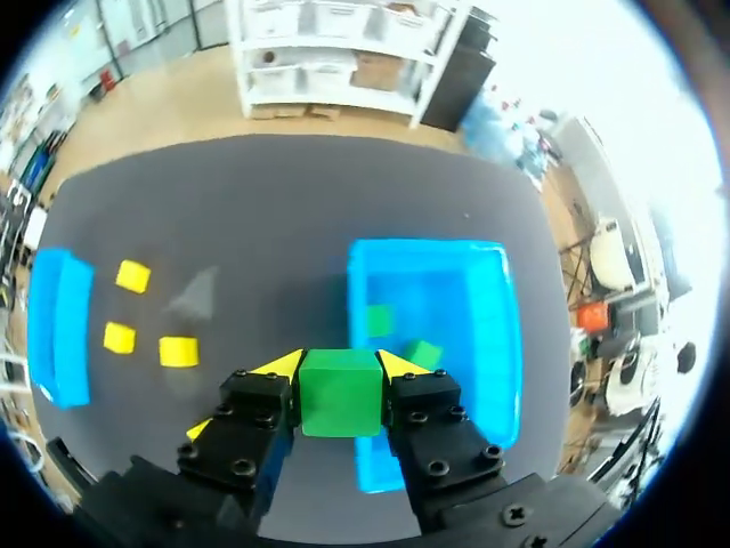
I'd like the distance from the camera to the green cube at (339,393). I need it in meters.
0.094
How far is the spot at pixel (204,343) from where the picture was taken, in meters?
0.223
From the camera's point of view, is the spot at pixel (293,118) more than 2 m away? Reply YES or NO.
NO
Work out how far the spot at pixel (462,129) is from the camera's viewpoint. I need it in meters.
1.346
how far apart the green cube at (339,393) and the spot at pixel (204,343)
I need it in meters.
0.205
